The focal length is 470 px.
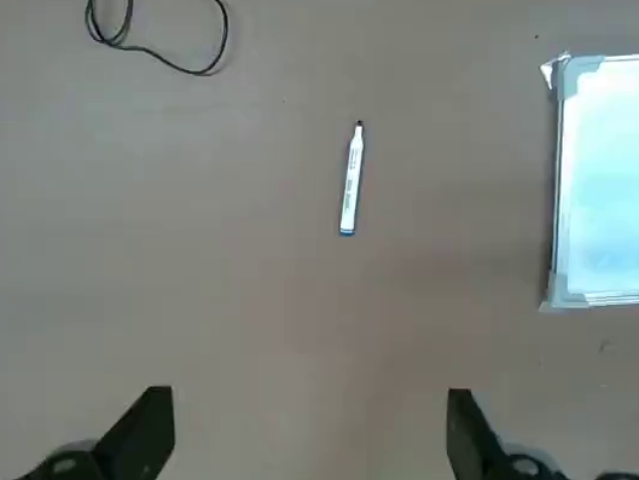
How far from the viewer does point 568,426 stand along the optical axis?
24.18 inches

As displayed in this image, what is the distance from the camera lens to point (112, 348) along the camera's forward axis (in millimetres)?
629

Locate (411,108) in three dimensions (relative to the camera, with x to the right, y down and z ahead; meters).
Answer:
(0.109, -0.156, 0.551)

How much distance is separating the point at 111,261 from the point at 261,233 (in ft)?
0.646

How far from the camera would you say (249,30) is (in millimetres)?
545

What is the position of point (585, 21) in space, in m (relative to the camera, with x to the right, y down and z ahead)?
(0.303, -0.250, 0.520)

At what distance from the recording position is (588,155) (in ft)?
1.776

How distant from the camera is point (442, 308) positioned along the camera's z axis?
594 mm

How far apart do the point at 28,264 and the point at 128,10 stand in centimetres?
34.0

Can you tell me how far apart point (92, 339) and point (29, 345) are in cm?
8.7

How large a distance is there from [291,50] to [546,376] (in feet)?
1.718

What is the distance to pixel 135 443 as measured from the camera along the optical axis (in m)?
0.116

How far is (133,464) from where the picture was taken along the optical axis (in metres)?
0.115

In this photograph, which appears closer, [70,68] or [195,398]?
[70,68]

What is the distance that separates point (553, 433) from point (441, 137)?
42.6cm

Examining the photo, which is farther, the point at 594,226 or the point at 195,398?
the point at 195,398

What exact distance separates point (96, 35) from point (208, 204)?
23.4cm

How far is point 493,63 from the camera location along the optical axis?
53.5 centimetres

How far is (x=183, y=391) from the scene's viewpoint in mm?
634

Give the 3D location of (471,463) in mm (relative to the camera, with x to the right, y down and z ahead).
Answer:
(36, 53, 109)
